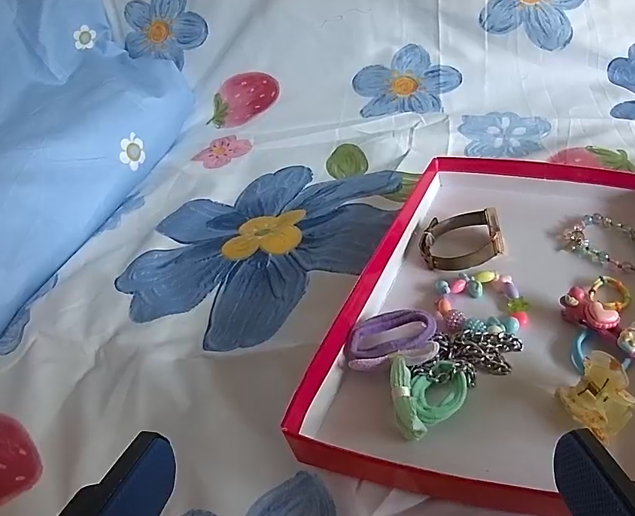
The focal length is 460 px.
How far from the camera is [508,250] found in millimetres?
309

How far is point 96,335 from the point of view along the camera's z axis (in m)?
0.362

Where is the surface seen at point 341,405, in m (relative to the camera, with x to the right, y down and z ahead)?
(0.012, 0.076, 0.231)

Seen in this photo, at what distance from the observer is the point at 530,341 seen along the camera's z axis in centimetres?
23.9

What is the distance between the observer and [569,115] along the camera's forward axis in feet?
1.677

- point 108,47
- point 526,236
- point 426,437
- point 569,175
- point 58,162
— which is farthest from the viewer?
point 108,47

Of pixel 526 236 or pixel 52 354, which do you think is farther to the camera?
pixel 52 354

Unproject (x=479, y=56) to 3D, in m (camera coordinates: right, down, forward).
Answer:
(0.218, -0.287, 0.579)

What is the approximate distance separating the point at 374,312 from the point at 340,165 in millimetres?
291

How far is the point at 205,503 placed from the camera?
222 millimetres

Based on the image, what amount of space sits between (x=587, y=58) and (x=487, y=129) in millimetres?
219

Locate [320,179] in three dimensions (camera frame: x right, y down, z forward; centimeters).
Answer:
(0.3, -8.8, 51.6)

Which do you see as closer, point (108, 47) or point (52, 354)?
point (52, 354)

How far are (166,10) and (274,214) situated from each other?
475 mm

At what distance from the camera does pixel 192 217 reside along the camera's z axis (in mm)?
496

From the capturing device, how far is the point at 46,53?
0.626 meters

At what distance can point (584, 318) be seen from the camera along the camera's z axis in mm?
230

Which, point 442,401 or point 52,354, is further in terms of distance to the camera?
point 52,354

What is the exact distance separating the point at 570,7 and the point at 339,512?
0.679 m

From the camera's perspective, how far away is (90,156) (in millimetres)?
534

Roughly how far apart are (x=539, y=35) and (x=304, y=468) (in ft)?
2.019

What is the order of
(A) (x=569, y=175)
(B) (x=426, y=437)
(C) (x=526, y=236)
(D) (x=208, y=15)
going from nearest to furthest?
1. (B) (x=426, y=437)
2. (C) (x=526, y=236)
3. (A) (x=569, y=175)
4. (D) (x=208, y=15)

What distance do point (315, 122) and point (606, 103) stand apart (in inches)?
16.00
